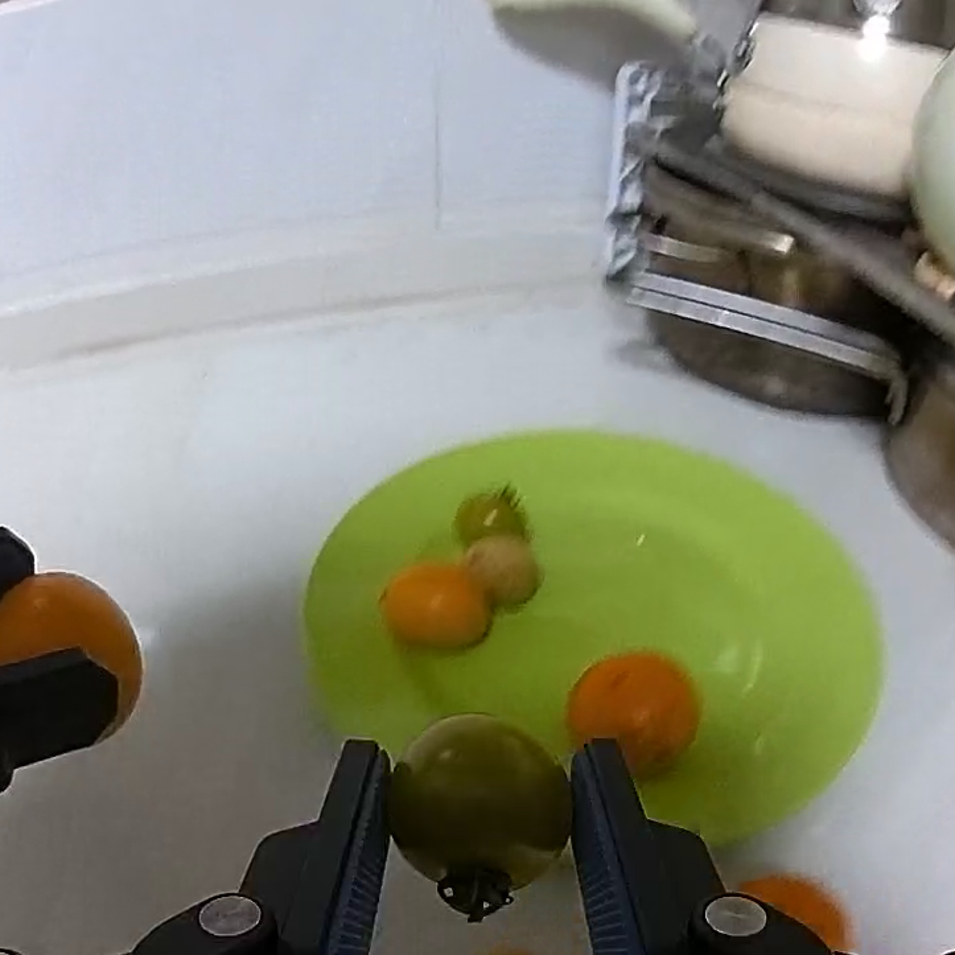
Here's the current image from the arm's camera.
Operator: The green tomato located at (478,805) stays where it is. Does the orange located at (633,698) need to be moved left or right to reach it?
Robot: left
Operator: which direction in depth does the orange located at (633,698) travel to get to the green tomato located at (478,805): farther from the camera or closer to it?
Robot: closer
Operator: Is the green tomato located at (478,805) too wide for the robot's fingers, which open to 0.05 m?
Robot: Nope.
